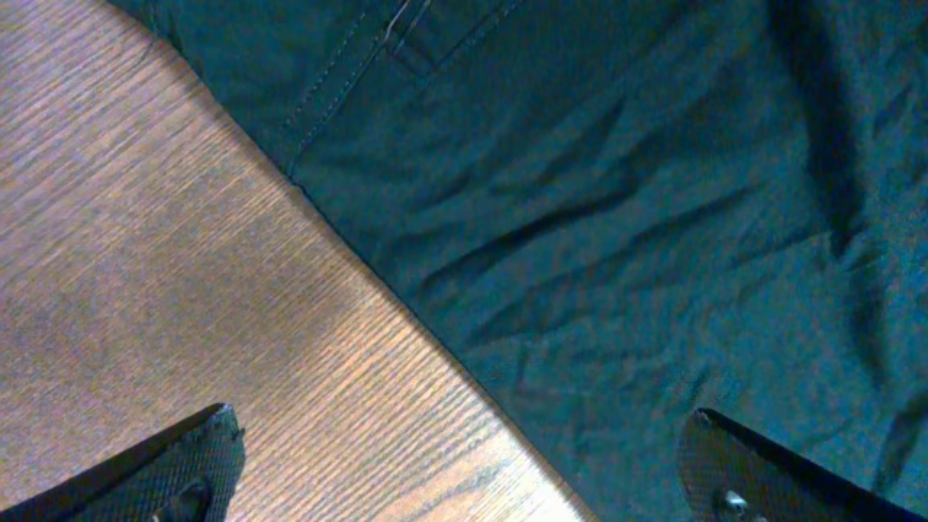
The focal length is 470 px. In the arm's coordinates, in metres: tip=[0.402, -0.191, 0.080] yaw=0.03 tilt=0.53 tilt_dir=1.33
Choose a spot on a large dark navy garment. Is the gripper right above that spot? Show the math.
Large dark navy garment: pixel (616, 174)
Going straight down, the gripper lands at: (424, 366)
Offset right in the image ~ 0.083 m
Offset up in the image ~ 0.081 m
Image right, in the arm's axes = (cos(yaw), sin(yaw)) = (cos(0.03), sin(0.03)) = (1.000, 0.030)
Image up, in the arm's axes = (-sin(yaw), cos(yaw)) = (-0.030, 1.000)
Move = offset right * image right + offset up * image up = 0.083 * (1.000, 0.030) + 0.081 * (-0.030, 1.000) = (0.081, 0.083) m
Goal = tip + move = (0.402, -0.191) + (0.081, 0.083) = (0.483, -0.108) m
Length of the move = sqrt(0.081**2 + 0.083**2) = 0.116 m
Lined up (within 0.02 m)? 0.116 >= 0.02, so no
